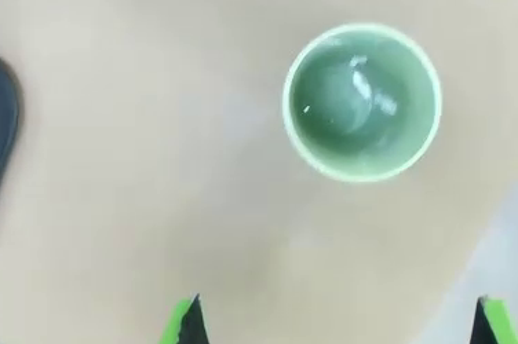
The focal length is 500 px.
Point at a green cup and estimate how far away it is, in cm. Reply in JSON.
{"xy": [361, 87], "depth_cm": 42.0}
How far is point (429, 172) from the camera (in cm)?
44.2
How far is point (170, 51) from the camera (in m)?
0.413
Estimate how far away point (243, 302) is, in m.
0.456
